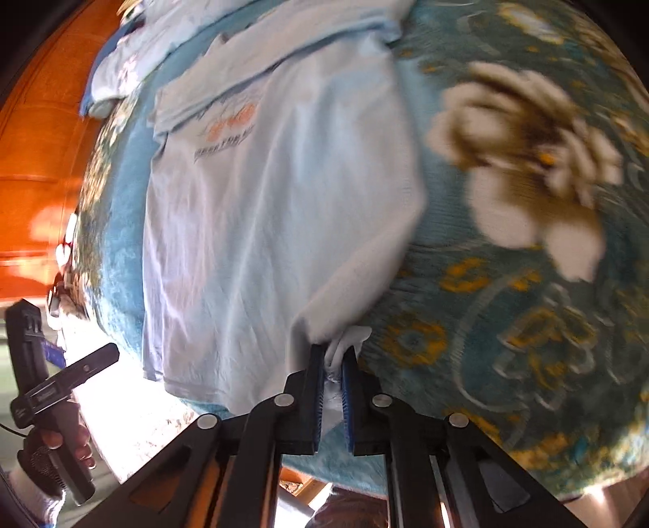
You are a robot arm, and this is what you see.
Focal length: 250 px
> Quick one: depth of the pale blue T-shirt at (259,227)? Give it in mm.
148 mm
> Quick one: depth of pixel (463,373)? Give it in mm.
112 mm
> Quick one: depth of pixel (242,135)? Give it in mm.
164 mm
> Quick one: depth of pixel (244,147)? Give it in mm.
158 mm
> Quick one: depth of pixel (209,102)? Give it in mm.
193 mm
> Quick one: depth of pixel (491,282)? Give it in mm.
108 mm
